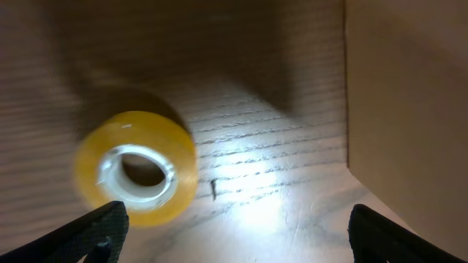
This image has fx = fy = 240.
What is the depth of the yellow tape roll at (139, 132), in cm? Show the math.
Real size ≈ 5.4 cm
Edges: (85, 140), (194, 193)
Size in the image = √((194 − 85)² + (193 − 140)²) = 121 px
Depth = focal length × real size ÷ size in the image = 240 × 5.4 ÷ 121 = 10.7 cm
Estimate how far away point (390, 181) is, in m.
0.104
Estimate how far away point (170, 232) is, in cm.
14.3
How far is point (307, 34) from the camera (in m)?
0.111
